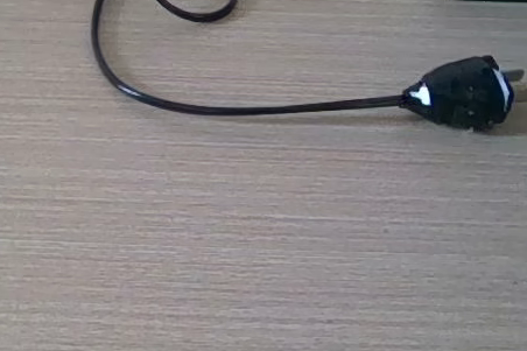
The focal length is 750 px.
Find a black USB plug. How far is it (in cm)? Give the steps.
Position in the image: (466, 93)
Edge pixels: (449, 63), (482, 129)
Span in pixels = sqrt((482 - 449)^2 + (129 - 63)^2) = 74 px
Physical span: about 3.4 cm
Distance = focal length * physical span / span in pixels = 750 * 3.4 / 74 = 34.5 cm
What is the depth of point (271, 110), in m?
0.354
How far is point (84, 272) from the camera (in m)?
0.297
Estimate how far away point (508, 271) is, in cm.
30.5
